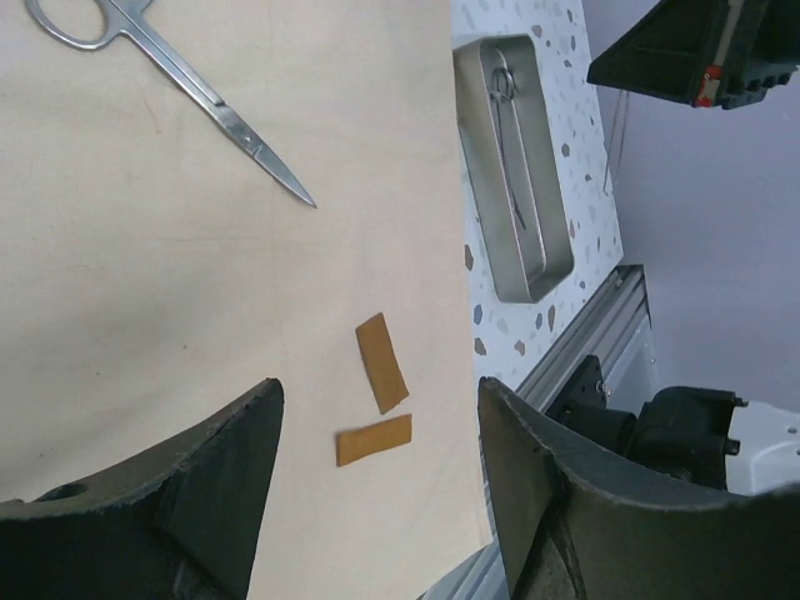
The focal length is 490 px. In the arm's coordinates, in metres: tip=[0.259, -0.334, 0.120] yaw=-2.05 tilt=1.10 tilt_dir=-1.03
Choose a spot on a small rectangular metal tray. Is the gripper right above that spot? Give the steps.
Small rectangular metal tray: at (529, 238)
Going straight down, the gripper lands at: (218, 359)
Offset right in the image ~ 0.291 m
Offset up in the image ~ 0.089 m
Image right, in the arm's axes = (cos(yaw), sin(yaw)) = (cos(-2.05), sin(-2.05)) = (-0.461, -0.887)
Image up, in the arm's axes = (-sin(yaw), cos(yaw)) = (0.887, -0.461)
Move = offset right * image right + offset up * image up = 0.291 * (-0.461, -0.887) + 0.089 * (0.887, -0.461) = (-0.055, -0.299) m
Goal = tip + move = (0.259, -0.334) + (-0.055, -0.299) = (0.204, -0.633) m
Distance to move = sqrt((-0.055)**2 + (-0.299)**2) = 0.304 m
Lined up (within 0.02 m)? 0.304 >= 0.02, so no
